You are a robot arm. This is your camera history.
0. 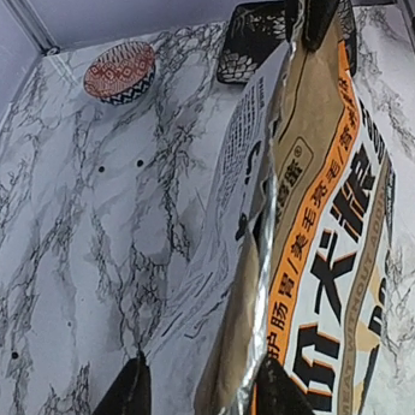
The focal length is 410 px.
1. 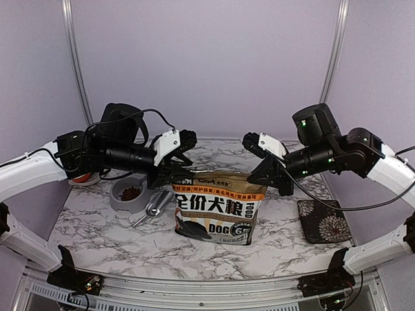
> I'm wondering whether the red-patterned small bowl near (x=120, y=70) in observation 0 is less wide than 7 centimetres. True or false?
False.
